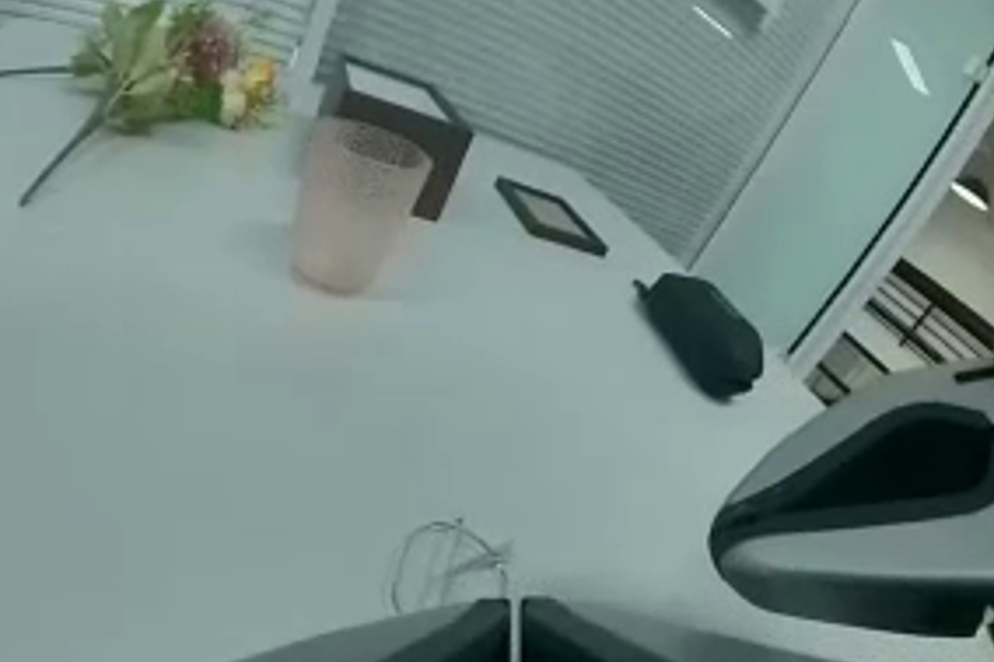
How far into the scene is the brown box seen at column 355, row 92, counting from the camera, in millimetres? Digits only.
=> 410
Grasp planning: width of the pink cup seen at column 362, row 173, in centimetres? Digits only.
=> 6.2
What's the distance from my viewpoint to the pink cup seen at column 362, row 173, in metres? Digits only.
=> 0.285
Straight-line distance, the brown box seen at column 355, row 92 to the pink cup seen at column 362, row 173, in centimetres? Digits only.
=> 17.7
